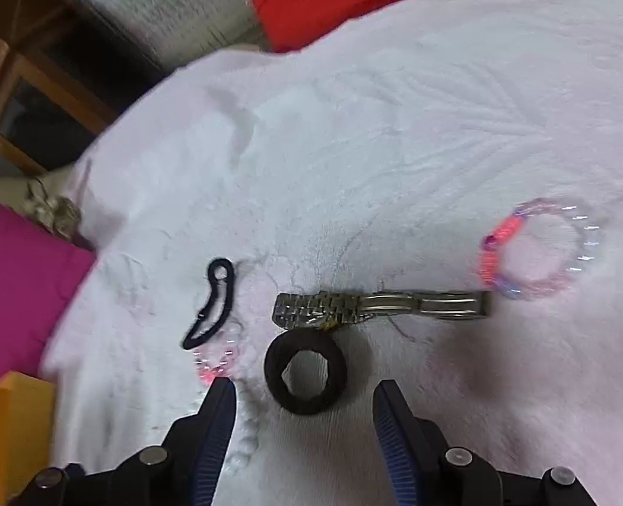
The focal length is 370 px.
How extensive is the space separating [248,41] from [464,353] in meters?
0.946

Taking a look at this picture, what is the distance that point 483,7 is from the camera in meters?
0.287

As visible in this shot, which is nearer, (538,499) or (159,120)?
(538,499)

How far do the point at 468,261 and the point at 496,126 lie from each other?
9.8 cm

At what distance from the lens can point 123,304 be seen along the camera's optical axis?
0.349m

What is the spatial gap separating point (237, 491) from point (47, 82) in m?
0.977

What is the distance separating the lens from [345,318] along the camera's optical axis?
0.179 m

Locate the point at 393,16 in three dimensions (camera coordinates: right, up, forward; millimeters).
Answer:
(104, 300, 381)

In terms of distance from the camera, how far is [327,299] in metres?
0.187

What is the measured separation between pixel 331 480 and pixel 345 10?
2.112ft

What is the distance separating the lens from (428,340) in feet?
0.499

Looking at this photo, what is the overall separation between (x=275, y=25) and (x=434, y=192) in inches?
22.60

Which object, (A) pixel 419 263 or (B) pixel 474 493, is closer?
(B) pixel 474 493

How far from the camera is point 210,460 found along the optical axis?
8.3 centimetres

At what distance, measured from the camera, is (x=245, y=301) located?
0.761 ft

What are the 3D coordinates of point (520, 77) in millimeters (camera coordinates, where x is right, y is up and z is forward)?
(146, 127, 204)

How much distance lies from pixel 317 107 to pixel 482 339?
0.269 metres

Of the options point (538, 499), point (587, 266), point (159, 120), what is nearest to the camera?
point (538, 499)

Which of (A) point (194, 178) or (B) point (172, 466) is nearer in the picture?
(B) point (172, 466)

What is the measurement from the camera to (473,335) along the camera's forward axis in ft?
0.463

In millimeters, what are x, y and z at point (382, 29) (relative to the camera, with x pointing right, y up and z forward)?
(85, 266, 368)

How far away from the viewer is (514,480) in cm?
6.7

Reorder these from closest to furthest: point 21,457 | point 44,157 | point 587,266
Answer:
1. point 587,266
2. point 21,457
3. point 44,157
